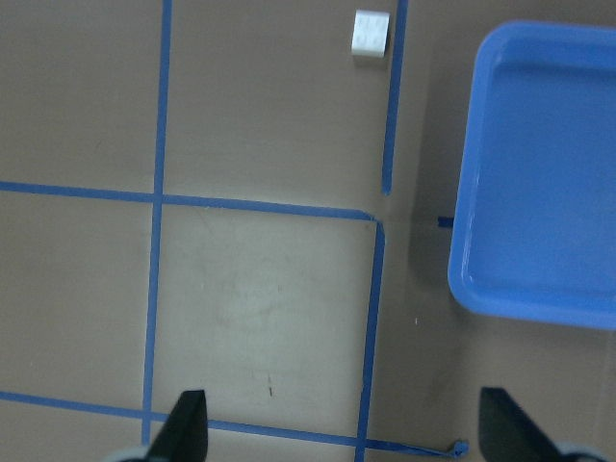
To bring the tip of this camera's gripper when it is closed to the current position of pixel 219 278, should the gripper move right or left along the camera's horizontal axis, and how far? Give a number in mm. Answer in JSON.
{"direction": "left", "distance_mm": 104}

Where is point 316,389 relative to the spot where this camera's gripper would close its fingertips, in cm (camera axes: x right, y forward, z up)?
(-0.7, 29.0, -10.0)

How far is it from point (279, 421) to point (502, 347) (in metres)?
0.233

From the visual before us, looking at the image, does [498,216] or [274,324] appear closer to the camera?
[498,216]

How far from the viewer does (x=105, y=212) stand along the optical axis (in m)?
0.461

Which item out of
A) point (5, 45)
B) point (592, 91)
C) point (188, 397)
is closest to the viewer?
point (188, 397)

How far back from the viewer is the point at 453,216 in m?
0.428

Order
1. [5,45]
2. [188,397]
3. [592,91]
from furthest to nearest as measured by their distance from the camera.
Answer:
[5,45]
[592,91]
[188,397]

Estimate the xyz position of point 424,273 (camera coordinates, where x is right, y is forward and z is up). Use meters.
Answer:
(0.111, 0.433, -0.040)

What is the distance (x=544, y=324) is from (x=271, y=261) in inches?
10.56

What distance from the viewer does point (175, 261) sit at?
0.457 m

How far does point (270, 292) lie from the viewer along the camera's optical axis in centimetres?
45.0

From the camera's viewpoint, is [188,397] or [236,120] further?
[236,120]

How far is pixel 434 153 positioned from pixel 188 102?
248mm

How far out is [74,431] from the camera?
0.477 metres

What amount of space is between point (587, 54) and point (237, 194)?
344 millimetres

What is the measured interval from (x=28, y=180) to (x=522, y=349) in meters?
0.527

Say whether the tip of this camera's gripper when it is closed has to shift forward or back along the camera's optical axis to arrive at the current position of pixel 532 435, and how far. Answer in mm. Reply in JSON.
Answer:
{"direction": "back", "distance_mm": 46}

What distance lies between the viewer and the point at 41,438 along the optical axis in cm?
48.1

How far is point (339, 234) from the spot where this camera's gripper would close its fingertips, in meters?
0.286

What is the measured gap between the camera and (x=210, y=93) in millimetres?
444

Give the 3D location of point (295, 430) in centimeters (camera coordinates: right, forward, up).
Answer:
(-1.6, 45.5, -20.2)

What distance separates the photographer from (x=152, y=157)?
1.486 feet

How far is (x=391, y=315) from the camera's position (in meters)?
0.439

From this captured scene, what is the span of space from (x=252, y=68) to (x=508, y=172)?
0.869 feet

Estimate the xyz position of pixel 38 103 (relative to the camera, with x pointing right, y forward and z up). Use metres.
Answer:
(-0.281, 0.461, 0.134)

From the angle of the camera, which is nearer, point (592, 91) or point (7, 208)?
point (592, 91)
